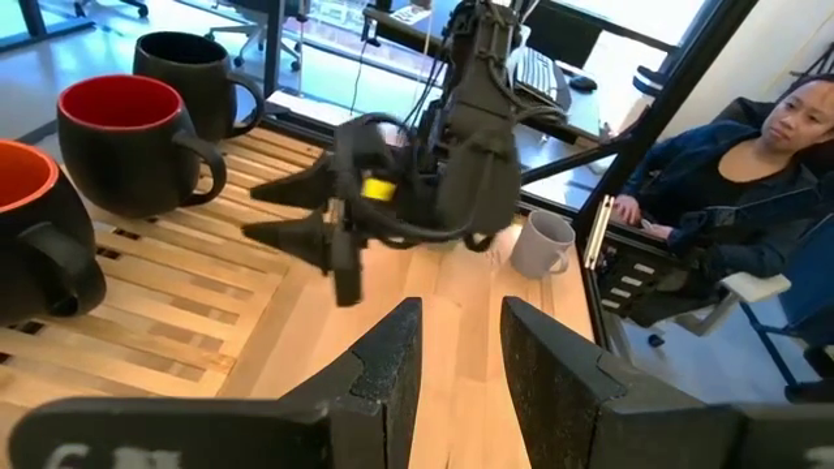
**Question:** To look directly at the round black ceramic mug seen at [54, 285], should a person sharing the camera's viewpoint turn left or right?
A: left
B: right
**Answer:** A: left

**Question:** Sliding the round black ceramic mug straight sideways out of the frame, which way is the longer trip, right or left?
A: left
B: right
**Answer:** B: right

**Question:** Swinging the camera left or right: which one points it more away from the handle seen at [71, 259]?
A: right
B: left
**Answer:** A: right

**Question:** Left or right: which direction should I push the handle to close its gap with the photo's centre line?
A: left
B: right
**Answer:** B: right

